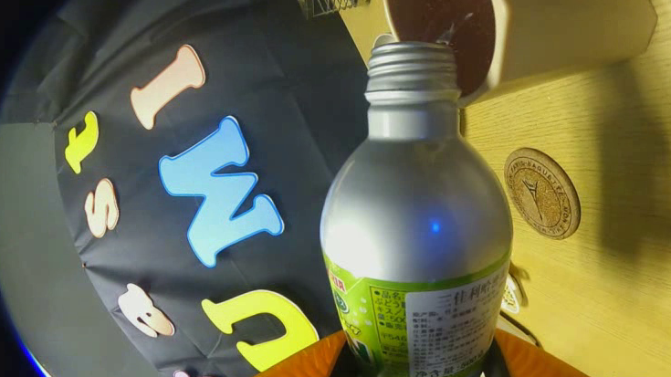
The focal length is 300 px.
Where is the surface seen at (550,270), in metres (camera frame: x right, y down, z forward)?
(0.223, 0.100, 0.246)

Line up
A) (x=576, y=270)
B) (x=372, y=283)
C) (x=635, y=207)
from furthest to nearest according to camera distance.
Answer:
(x=576, y=270)
(x=635, y=207)
(x=372, y=283)

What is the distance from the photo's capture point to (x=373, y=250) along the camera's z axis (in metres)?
0.074

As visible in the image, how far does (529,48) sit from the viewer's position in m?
0.065

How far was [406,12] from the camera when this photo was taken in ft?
0.380

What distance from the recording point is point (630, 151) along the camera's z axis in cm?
11.4

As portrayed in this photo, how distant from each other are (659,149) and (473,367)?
0.554ft

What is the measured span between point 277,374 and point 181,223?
78.2 cm

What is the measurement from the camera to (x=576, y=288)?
0.208m

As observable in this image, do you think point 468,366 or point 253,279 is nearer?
point 468,366

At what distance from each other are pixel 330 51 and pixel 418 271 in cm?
71.9

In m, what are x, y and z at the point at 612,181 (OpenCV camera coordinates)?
(0.180, -0.011, 0.136)

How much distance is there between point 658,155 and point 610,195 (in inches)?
2.31

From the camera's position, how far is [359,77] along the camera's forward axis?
0.660 metres

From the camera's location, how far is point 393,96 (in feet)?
0.255

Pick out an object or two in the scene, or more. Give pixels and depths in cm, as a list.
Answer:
- bottle [417, 240]: 7.0 cm
- coaster [543, 193]: 21.4 cm
- cup [550, 11]: 5.4 cm

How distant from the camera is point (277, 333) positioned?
74.5 centimetres

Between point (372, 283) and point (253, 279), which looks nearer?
point (372, 283)
